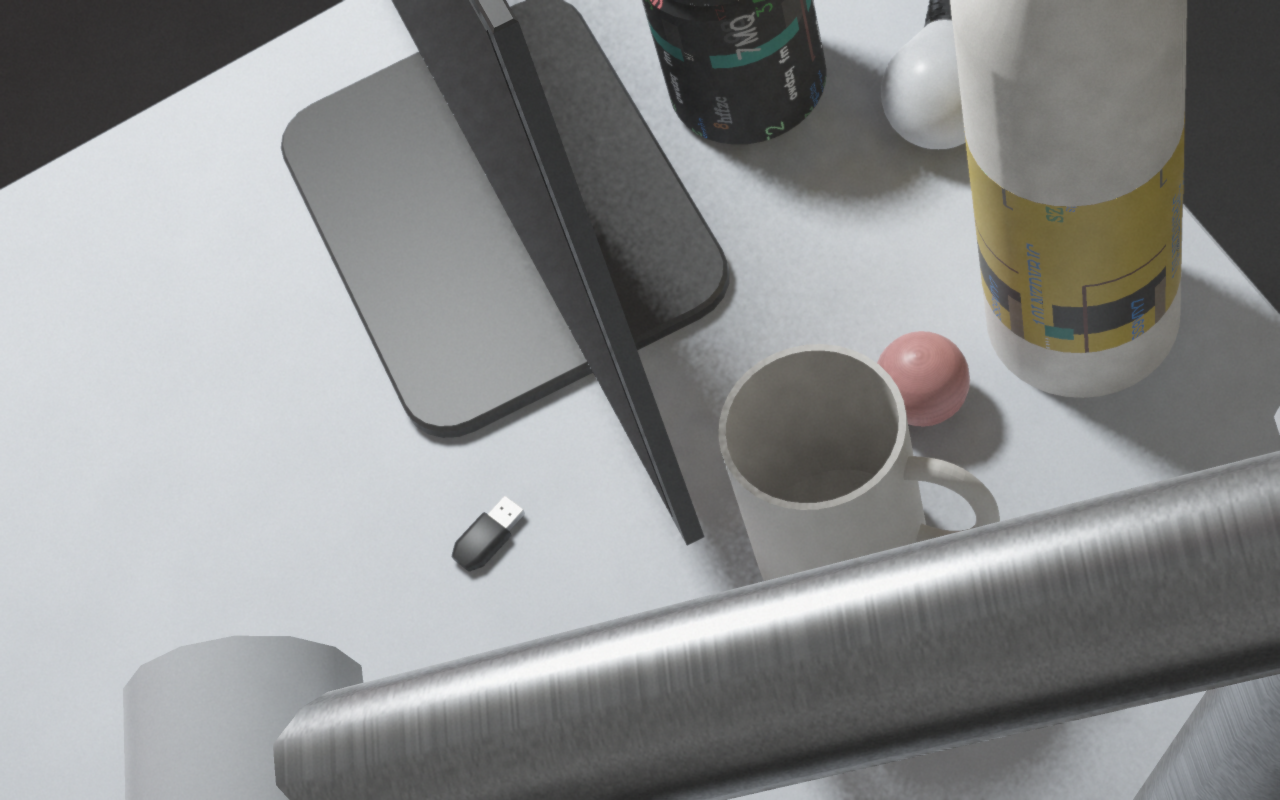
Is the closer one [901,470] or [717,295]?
[901,470]

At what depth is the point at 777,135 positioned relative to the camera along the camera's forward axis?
1.18 metres

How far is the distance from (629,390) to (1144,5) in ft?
0.77

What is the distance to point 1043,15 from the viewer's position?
2.853ft

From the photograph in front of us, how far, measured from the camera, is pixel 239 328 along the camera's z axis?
3.890 ft

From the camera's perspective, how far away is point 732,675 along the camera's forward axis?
1.759ft

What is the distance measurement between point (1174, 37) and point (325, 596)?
0.46 m

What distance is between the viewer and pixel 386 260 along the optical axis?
3.862ft

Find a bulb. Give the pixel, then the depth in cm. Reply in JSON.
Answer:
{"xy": [926, 84], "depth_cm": 111.9}

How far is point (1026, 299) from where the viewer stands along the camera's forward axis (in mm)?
1023

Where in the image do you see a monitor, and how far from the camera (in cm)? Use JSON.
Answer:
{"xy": [463, 250], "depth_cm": 117.2}

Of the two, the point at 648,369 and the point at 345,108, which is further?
the point at 345,108

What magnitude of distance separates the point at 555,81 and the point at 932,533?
1.089ft

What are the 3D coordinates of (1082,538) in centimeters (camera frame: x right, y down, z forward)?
(9.6, 3.0, 52.0)

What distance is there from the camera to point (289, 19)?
2.08m

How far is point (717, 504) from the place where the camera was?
1.09m

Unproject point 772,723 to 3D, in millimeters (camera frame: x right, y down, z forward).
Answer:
(30, 72, 534)

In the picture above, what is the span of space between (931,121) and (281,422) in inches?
13.44

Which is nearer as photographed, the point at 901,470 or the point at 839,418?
the point at 901,470
